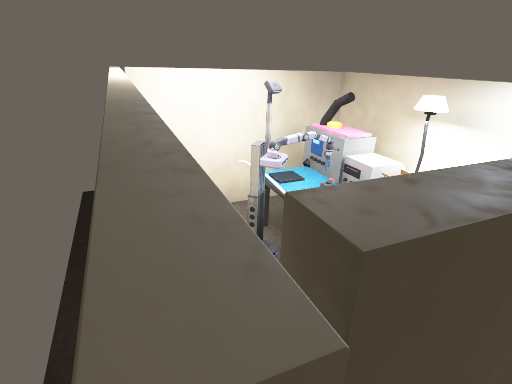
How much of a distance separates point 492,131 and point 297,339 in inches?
138.37

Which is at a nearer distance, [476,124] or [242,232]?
[242,232]

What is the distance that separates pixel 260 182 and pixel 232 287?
9.097 feet

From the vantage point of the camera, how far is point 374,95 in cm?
405.1

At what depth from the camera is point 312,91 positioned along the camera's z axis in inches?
173.72

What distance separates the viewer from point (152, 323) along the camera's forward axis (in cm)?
12.9

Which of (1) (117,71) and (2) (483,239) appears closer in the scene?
(2) (483,239)

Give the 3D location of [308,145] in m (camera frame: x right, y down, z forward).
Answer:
(0.667, -0.591, 3.872)

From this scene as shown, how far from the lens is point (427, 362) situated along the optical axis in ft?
0.911

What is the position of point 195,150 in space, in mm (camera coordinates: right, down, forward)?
(-802, -550, 4043)

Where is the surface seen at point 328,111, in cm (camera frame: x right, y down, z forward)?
(87.5, -97.2, 368.1)

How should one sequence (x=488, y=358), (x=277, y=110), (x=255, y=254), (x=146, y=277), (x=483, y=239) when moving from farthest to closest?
1. (x=277, y=110)
2. (x=488, y=358)
3. (x=483, y=239)
4. (x=255, y=254)
5. (x=146, y=277)

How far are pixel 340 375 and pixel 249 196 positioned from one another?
2.826 metres

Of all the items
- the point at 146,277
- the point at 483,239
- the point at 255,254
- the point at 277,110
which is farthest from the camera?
the point at 277,110

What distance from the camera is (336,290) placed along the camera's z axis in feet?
0.696

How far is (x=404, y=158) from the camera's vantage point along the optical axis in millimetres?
3746

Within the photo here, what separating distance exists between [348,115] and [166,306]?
479.8cm

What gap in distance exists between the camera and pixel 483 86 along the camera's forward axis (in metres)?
2.838

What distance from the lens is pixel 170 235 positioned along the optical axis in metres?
0.193

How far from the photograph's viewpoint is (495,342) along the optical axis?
1.084 feet

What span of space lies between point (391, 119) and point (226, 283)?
4190mm

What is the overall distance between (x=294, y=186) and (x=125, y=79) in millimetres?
2140

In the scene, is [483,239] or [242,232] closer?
[242,232]
